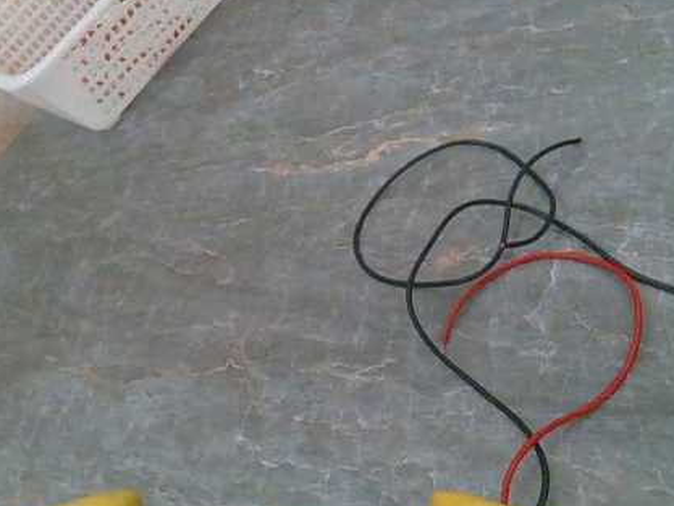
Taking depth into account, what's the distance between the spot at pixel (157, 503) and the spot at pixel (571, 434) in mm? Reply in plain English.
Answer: Roughly 237 mm in a straight line.
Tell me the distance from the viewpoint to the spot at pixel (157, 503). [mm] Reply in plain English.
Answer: 366 mm or so.
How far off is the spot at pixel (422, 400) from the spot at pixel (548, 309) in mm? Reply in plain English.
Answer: I get 83 mm.
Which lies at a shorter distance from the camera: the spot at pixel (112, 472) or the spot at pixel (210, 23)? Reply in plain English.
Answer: The spot at pixel (112, 472), by the look of it.
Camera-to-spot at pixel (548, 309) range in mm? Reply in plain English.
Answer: Somewhere near 348 mm.
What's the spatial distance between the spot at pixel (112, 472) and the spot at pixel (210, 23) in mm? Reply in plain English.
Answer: About 461 mm, straight-line.
